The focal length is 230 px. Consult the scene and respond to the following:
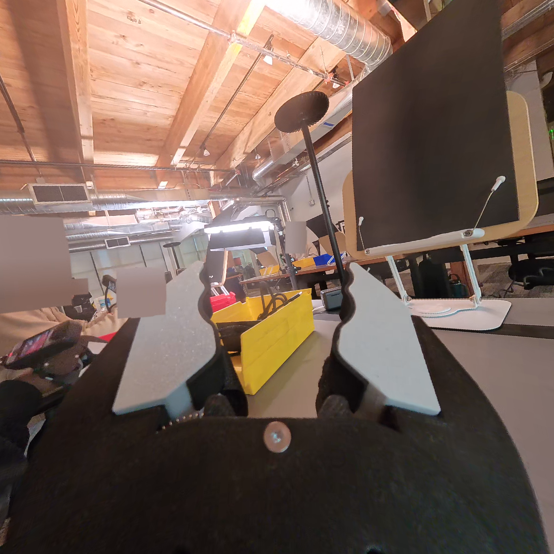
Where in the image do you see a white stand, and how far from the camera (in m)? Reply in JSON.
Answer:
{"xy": [460, 313], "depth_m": 0.457}

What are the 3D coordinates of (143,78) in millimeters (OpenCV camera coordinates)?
(-1624, -2420, 2835)

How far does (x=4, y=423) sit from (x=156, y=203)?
512.4cm

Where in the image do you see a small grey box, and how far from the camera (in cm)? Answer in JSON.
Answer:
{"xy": [331, 298], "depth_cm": 71.7}

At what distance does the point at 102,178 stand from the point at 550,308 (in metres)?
5.887

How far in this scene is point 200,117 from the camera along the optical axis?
3202 millimetres

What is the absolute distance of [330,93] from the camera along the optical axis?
378.1 cm

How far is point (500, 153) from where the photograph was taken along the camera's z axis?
0.366 m

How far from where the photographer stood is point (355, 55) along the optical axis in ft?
7.509

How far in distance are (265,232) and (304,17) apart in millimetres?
1997

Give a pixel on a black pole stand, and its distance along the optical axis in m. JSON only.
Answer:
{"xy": [321, 185], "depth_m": 1.727}

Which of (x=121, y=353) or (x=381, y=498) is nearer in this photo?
(x=381, y=498)

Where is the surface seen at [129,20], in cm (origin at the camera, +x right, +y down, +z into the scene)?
(-139.9, -242.8, 219.8)

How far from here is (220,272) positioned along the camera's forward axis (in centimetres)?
127.4

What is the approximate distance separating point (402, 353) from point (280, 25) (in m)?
3.854

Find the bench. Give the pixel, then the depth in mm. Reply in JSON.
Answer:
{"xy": [485, 368], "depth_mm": 292}

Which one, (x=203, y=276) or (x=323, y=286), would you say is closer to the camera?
(x=203, y=276)

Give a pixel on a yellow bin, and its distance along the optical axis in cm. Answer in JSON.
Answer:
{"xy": [278, 338], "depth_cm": 43.1}

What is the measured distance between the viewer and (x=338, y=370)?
7.1 cm

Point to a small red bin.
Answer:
(222, 299)

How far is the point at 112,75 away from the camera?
2.696m

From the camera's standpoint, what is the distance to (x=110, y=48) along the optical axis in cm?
240.6

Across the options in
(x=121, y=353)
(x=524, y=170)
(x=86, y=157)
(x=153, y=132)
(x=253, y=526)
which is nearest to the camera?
(x=253, y=526)
